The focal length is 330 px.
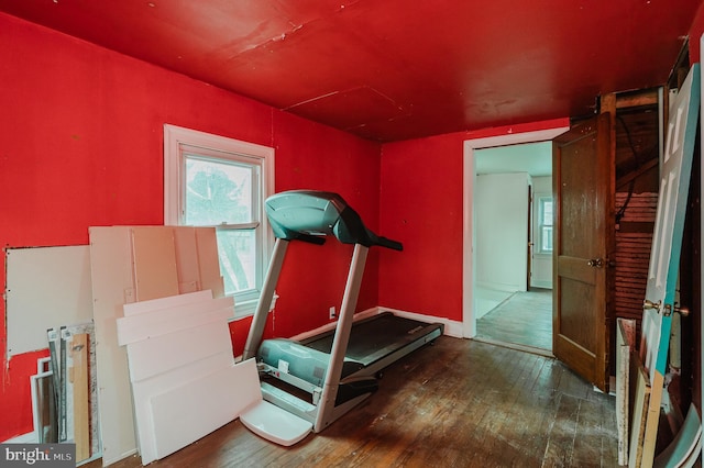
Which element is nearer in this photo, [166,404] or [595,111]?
[166,404]

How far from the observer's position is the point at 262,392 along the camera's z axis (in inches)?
91.9

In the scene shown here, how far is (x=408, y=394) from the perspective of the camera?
8.13 ft

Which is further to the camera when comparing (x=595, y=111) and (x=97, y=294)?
(x=595, y=111)

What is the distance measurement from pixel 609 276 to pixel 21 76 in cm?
386

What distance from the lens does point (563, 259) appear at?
9.59 ft

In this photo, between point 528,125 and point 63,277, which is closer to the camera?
point 63,277

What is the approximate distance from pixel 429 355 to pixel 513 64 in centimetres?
258

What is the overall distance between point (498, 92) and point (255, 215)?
88.8 inches

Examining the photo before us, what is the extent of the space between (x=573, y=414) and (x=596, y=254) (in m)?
1.16

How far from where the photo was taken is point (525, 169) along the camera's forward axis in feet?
20.3

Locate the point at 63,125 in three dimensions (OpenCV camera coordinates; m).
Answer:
(-1.62, -0.61, 1.83)

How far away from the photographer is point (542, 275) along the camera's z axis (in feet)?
22.5

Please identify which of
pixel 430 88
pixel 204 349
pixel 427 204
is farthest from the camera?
pixel 427 204

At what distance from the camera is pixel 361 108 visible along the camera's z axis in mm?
2967

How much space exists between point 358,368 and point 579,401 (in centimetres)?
163

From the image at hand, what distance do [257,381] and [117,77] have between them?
2184mm

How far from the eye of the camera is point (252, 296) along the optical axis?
2875 mm

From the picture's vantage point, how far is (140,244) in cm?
203

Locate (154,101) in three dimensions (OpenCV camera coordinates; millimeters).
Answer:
(-1327, -891, 2193)

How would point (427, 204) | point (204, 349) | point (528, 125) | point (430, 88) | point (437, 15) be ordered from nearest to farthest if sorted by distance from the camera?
1. point (437, 15)
2. point (204, 349)
3. point (430, 88)
4. point (528, 125)
5. point (427, 204)

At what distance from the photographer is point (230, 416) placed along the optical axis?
210cm

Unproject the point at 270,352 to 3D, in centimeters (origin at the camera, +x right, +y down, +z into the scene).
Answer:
(-64, 93, 256)
